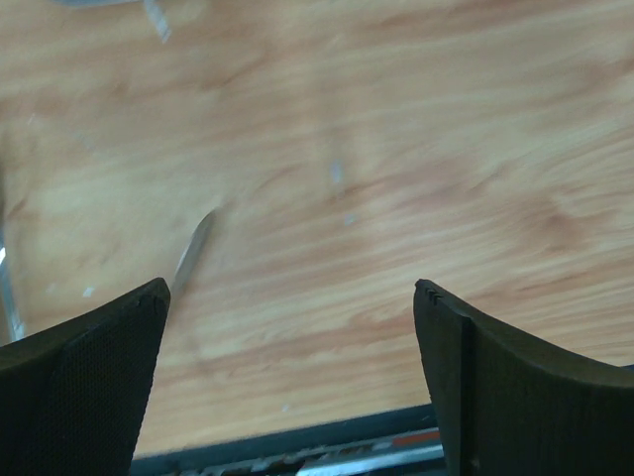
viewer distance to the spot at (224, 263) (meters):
0.289
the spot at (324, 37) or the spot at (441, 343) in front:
spot at (441, 343)
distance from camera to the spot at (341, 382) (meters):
0.309
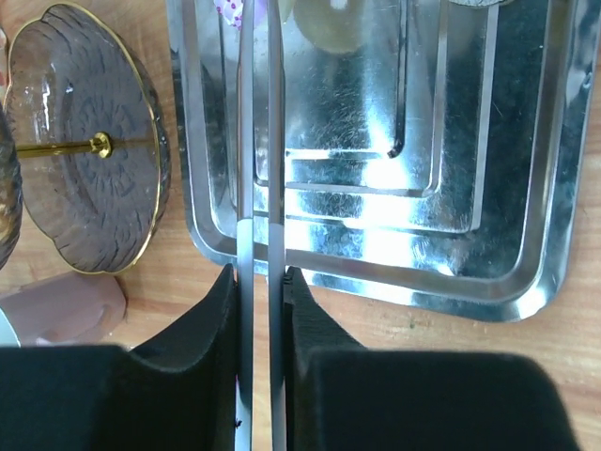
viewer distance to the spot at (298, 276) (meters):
0.134
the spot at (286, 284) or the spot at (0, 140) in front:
spot at (286, 284)
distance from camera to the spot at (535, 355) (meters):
0.224
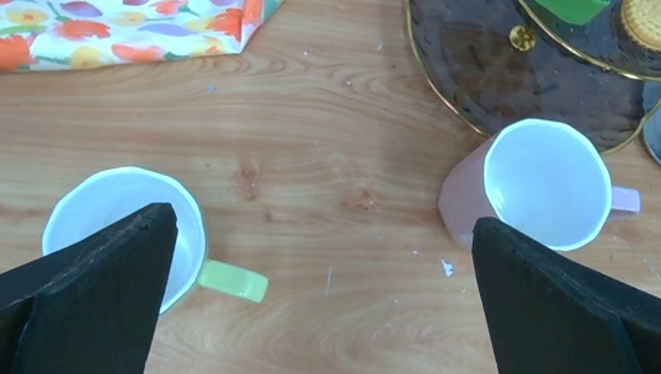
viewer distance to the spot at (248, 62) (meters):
0.428
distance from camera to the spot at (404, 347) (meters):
0.400
